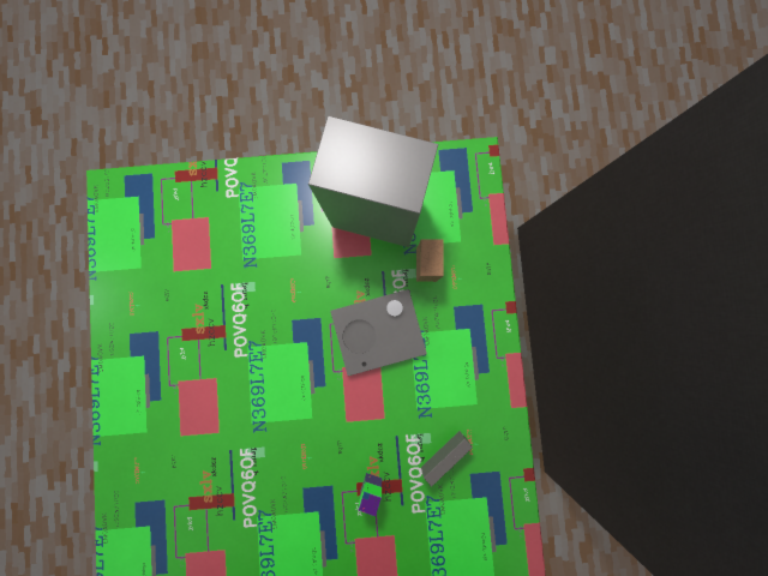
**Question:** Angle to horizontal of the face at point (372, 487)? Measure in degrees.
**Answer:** approx. 89 degrees

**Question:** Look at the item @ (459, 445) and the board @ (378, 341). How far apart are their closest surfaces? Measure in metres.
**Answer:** approx. 0.126 meters

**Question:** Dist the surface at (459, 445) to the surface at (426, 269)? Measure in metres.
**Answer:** approx. 0.252 meters

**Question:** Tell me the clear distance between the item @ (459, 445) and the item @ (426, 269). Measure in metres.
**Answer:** approx. 0.228 meters

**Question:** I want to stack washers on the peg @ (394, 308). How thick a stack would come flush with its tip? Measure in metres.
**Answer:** approx. 0.008 meters

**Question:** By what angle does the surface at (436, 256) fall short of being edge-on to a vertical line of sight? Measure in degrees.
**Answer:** approx. 90 degrees

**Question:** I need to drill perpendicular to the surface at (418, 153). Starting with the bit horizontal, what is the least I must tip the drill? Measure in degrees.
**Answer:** approx. 90 degrees

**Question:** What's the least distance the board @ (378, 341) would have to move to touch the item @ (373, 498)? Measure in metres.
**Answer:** approx. 0.147 meters

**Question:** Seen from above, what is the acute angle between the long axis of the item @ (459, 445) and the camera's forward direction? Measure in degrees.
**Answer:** approx. 49 degrees

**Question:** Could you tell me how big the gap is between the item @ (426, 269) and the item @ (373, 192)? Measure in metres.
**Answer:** approx. 0.012 meters

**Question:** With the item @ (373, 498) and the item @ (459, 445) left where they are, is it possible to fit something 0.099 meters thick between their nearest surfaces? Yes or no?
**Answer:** no

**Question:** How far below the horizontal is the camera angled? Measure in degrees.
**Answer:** approx. 85 degrees

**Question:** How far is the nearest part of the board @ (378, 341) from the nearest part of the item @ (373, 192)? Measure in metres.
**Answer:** approx. 0.066 meters

